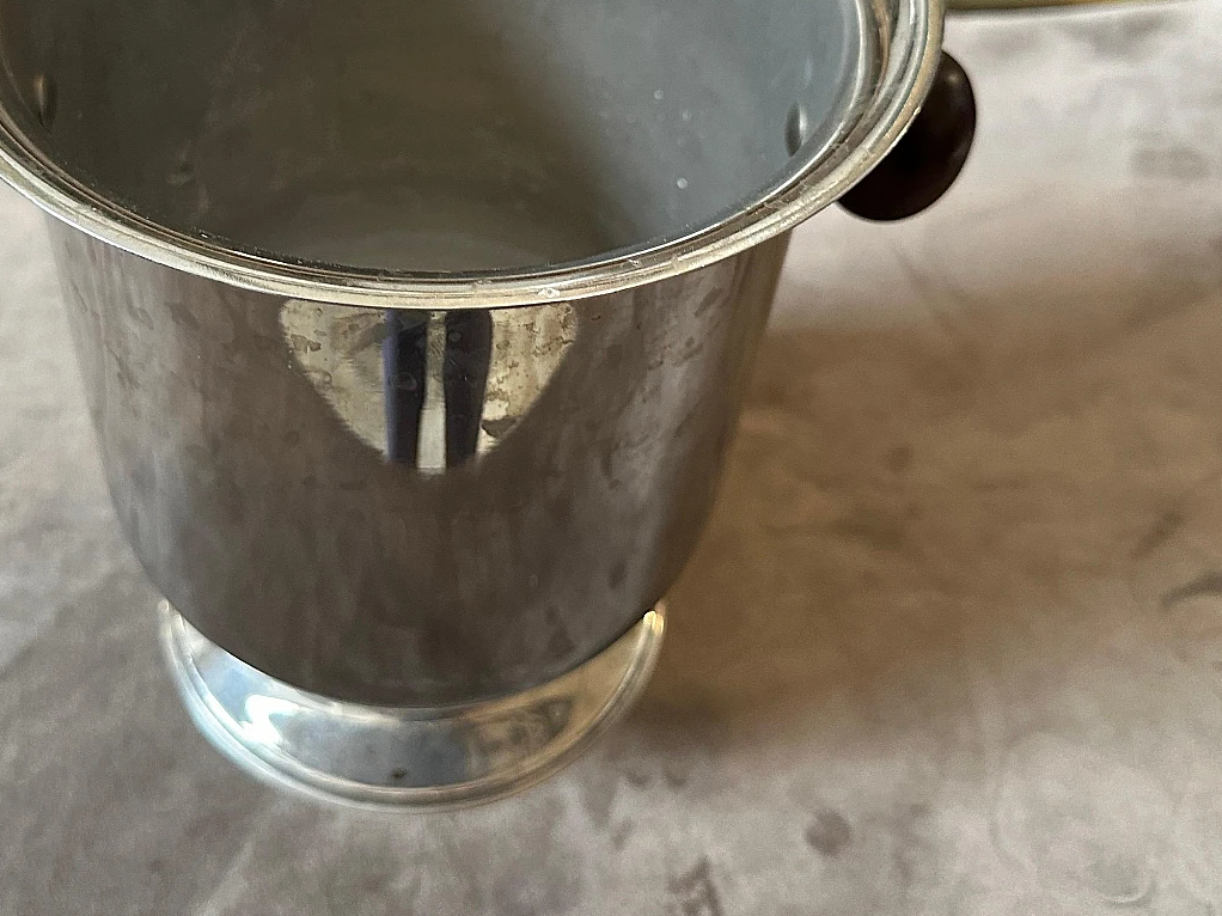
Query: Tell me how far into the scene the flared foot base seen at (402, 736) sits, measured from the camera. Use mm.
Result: 523 mm
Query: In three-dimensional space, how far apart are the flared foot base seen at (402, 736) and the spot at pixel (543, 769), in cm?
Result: 3 cm
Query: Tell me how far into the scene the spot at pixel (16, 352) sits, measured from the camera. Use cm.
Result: 60 cm
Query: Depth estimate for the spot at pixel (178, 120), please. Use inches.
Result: 21 in
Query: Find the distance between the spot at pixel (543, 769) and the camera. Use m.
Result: 0.52 m
